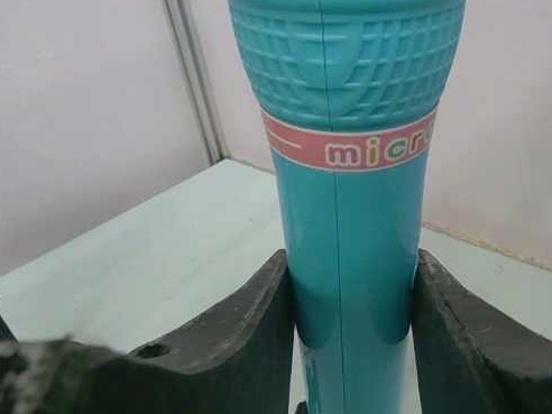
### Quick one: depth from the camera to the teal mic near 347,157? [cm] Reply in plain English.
The teal mic near 347,157 lies at roughly 9.4 cm from the camera.

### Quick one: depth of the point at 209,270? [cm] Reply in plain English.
The point at 209,270 lies at roughly 61.5 cm from the camera.

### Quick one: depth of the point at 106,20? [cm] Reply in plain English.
The point at 106,20 lies at roughly 74.5 cm from the camera.

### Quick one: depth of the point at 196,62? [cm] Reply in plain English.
The point at 196,62 lies at roughly 83.3 cm from the camera.

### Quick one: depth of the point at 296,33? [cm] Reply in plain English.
The point at 296,33 lies at roughly 8.1 cm from the camera.

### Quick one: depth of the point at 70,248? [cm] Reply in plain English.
The point at 70,248 lies at roughly 71.9 cm from the camera.

